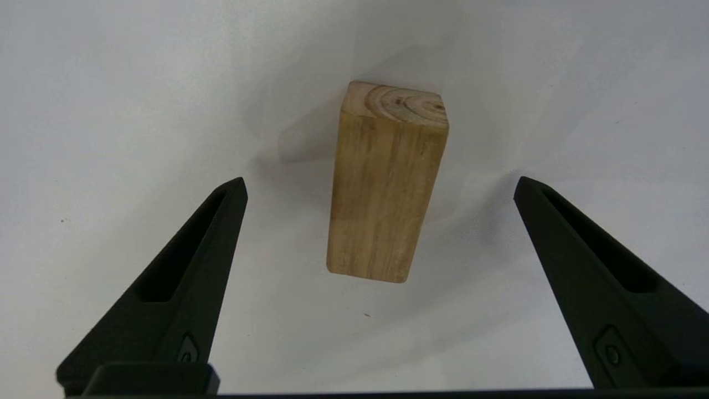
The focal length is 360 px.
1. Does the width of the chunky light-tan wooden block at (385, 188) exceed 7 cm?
nope
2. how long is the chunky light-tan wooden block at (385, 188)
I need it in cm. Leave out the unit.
6.4
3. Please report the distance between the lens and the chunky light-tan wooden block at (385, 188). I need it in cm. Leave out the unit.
10.4
